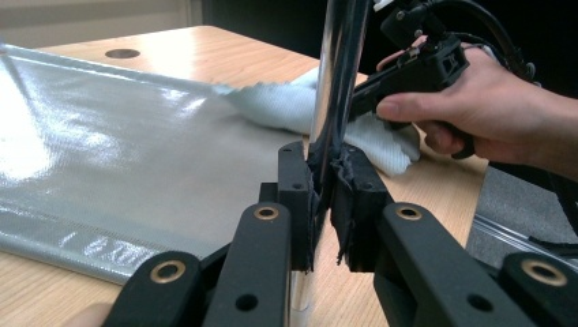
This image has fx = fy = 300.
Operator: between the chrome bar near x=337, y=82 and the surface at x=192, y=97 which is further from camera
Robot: The surface at x=192, y=97.
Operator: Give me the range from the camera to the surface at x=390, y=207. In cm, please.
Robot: 7.5 centimeters.
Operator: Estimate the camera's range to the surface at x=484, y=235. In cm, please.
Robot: 106.6 centimeters.
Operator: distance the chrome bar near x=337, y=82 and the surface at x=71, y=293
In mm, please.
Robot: 177 millimeters.
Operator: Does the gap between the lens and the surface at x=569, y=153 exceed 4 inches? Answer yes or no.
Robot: Yes.
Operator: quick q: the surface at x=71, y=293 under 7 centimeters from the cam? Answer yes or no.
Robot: No.
